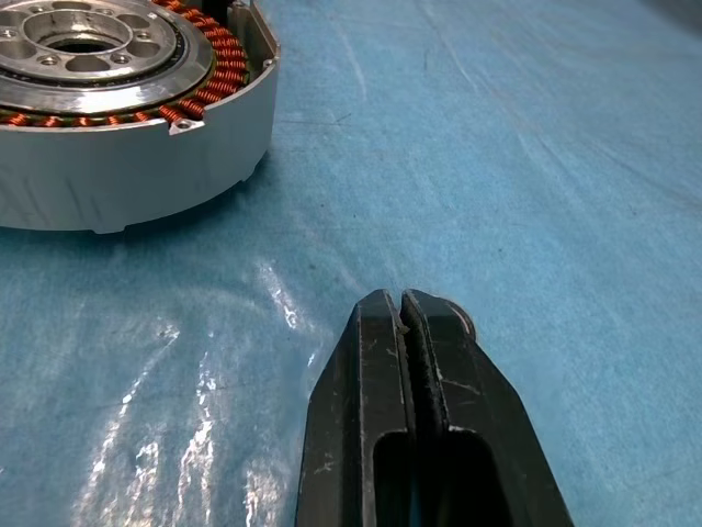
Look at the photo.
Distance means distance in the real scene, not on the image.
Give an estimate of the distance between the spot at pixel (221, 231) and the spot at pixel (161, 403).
4.6 centimeters

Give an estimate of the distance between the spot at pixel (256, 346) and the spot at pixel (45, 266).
5.1 centimeters

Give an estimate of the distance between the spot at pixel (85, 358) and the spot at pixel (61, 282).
2.0 centimeters

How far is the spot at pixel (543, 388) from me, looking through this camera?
10.6 centimeters

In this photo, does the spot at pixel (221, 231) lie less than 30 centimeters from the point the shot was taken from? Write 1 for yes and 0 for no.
1

